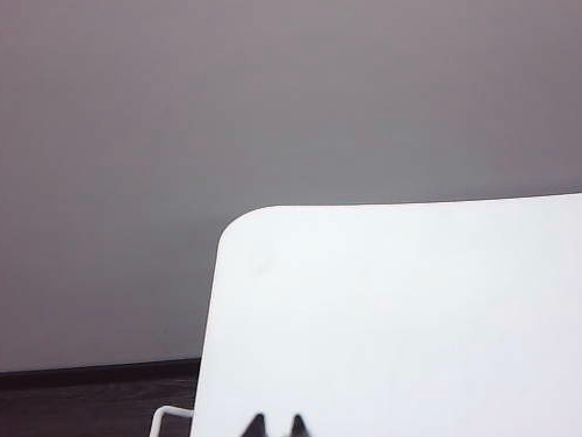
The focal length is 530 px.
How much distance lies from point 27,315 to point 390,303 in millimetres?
902

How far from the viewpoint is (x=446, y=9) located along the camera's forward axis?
70.4 centimetres

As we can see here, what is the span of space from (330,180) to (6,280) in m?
0.622

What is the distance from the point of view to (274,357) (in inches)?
13.82

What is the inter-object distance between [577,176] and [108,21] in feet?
2.481

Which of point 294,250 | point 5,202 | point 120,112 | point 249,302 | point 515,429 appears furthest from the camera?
point 5,202

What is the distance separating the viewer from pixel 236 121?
2.637 ft

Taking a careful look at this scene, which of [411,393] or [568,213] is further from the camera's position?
[568,213]

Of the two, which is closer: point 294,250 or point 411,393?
point 411,393

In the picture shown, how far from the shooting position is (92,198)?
88.9 centimetres

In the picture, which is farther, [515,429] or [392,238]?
[392,238]

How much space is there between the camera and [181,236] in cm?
93.9

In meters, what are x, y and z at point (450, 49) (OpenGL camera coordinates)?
(0.225, 0.239, -0.736)

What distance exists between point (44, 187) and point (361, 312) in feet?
2.226

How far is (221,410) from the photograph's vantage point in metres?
0.323

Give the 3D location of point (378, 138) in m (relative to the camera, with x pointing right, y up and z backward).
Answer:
(0.137, 0.125, -0.820)

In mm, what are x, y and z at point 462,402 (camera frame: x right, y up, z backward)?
(103, -110, -310)

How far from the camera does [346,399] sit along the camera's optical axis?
12.61 inches

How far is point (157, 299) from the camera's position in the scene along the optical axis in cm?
103.3

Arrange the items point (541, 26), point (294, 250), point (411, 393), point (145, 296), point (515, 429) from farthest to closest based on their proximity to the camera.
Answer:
point (145, 296) > point (541, 26) > point (294, 250) > point (411, 393) > point (515, 429)

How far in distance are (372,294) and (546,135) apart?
1.899 ft

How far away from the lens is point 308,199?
89.1 cm

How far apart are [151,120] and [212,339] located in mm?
516
